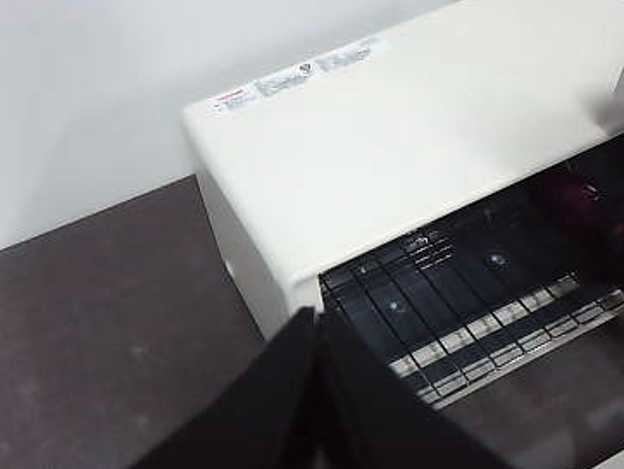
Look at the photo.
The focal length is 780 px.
Query: Should the hand be moved left or right to match up with the oven near column 426, row 123?
Result: Right, as far as I can tell.
Query: How far to go forward till I'm level with the oven near column 426, row 123?
Result: Close to 423 mm.
